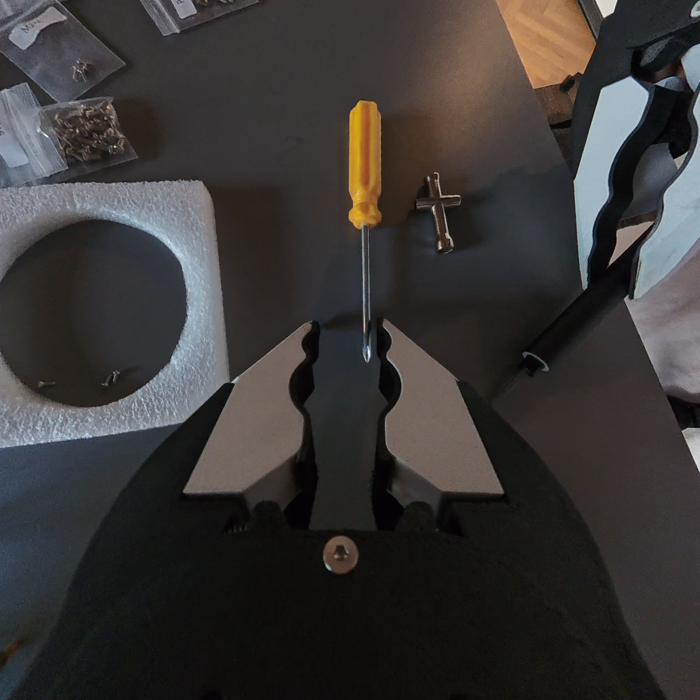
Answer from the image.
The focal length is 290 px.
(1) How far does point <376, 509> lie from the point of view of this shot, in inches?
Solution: approximately 5.9 in
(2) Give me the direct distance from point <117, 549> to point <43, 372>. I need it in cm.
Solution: approximately 13.6 cm
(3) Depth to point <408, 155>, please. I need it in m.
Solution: approximately 0.177 m
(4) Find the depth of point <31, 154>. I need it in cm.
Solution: approximately 14.1 cm
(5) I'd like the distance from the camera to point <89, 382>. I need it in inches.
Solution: approximately 5.6 in
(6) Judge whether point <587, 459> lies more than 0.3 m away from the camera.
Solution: no
